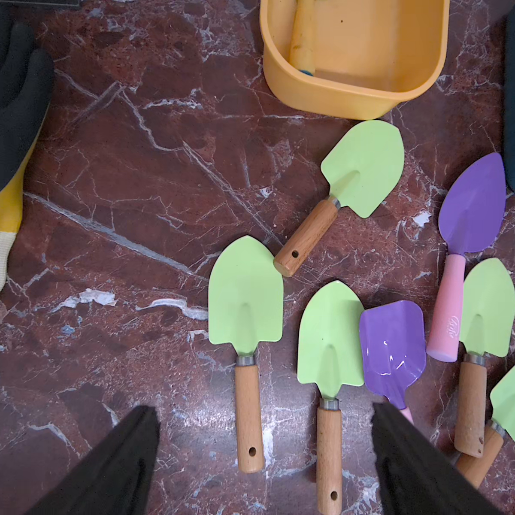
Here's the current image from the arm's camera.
how much do we translate the arm in the plane at right angles to the fingers to target the yellow box at (380,49)
In inches, please. Roughly is fine. Answer in a sentence.
=> 5in to the right and 5in up should do it.
So is the green shovel at (245,290) left of the fingers, or right of them? Tell me briefly.
=> Hmm, left.
what is distance of the yellow box at (380,49) to the camera
In inches, please. Roughly is fine. Answer in a sentence.
=> Its depth is about 12in.
fingers to the purple shovel at (471,213) how far
In inches, please. Roughly is fine. Tell me briefly.
=> About 13in from the purple shovel at (471,213).
depth from camera for the green shovel at (245,290)
In inches, please. Roughly is fine. Tell me briefly.
=> Close to 11in.
